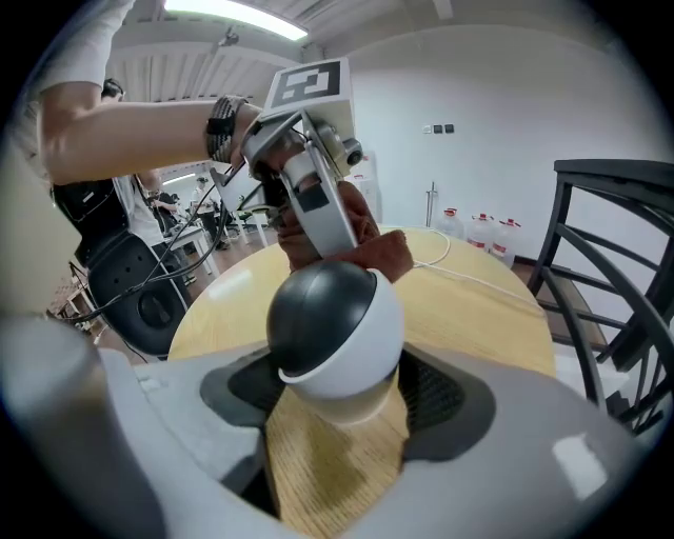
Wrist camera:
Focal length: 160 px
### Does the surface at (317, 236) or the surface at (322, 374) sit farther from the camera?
the surface at (317, 236)

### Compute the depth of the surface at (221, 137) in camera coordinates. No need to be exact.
11 cm

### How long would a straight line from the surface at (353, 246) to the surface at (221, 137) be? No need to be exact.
16 cm

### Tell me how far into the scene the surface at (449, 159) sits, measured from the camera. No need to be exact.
127 cm

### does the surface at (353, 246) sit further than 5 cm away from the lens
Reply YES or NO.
YES

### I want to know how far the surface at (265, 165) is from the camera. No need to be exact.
10 cm

